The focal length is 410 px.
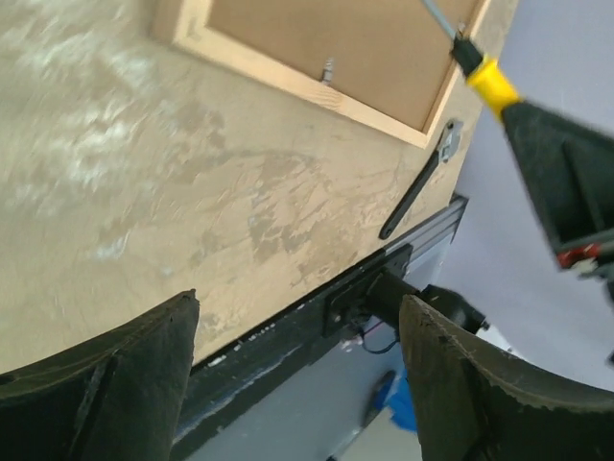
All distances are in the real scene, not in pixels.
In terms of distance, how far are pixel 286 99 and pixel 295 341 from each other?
290mm

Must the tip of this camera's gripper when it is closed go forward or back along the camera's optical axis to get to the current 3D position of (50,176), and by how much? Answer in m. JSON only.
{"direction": "forward", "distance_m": 0.050}

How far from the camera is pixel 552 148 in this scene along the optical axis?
0.692 feet

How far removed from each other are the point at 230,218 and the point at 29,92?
15.0 cm

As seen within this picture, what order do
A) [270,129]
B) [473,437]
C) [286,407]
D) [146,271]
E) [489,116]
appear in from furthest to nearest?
[489,116], [286,407], [270,129], [146,271], [473,437]

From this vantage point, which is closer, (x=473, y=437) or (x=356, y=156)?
(x=473, y=437)

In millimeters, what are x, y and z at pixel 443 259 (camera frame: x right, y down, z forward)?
(274, 59, 816)

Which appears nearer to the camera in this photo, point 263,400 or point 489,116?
point 263,400

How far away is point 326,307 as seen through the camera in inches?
19.57

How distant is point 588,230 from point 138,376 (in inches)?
8.83

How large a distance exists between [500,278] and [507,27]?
0.427m

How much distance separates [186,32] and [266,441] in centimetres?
50.9

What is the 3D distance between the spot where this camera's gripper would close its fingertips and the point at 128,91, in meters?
0.141

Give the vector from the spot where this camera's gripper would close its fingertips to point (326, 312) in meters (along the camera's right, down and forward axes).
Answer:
(0.027, 0.074, 0.352)

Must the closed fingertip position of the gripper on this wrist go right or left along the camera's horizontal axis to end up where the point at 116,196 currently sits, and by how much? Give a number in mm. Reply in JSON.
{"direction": "left", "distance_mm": 101}

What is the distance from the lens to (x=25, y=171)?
0.189m

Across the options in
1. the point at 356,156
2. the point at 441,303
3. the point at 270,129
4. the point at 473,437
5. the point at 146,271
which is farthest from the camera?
the point at 441,303

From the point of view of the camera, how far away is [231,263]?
1.074ft

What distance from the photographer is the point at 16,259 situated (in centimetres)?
20.4

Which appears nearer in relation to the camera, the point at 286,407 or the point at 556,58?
the point at 286,407

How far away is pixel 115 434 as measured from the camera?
0.287 feet

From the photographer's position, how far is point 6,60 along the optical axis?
166 mm

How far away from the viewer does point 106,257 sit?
24.0 centimetres

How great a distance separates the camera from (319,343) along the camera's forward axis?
0.534 meters

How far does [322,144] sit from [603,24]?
18.66 inches

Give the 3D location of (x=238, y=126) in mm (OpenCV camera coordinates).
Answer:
(-44, -68, 270)

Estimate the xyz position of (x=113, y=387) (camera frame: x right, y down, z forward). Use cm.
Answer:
(-4.0, 3.3, 8.6)
